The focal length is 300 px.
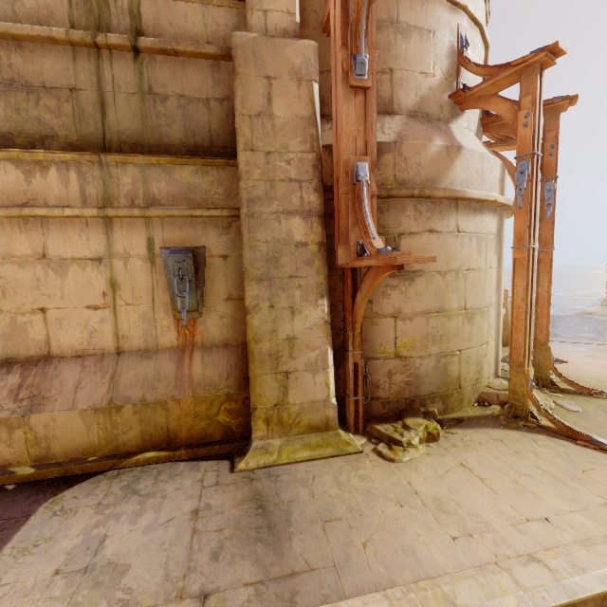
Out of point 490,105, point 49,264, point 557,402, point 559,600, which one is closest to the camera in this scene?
point 559,600

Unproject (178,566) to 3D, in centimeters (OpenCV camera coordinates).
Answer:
(-98, 207, 239)

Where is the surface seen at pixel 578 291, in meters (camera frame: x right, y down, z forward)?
(45.71, -1.97, 50.53)

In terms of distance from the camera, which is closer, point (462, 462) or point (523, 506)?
point (523, 506)

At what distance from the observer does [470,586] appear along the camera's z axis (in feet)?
6.97

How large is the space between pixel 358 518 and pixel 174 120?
5102mm

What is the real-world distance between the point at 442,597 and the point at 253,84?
209 inches

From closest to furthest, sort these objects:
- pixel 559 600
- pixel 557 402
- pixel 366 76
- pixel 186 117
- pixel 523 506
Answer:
1. pixel 559 600
2. pixel 523 506
3. pixel 366 76
4. pixel 186 117
5. pixel 557 402

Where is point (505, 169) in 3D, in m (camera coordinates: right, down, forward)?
(3.54, -2.35, 5.32)

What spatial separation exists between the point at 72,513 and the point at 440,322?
16.1 feet

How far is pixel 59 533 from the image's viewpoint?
108 inches

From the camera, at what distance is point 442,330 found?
455cm

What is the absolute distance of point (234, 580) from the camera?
2.26m

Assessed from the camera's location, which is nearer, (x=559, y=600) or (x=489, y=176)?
(x=559, y=600)

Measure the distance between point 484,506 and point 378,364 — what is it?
6.42ft

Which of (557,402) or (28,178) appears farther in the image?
(557,402)

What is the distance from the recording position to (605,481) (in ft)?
10.4

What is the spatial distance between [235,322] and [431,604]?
3354 millimetres

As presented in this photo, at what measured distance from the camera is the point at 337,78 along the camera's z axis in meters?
3.80

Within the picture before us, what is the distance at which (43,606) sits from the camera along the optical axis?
2127mm

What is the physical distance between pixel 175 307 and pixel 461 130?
5117 mm

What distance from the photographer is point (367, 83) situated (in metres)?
3.50

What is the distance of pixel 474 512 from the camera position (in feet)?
9.23
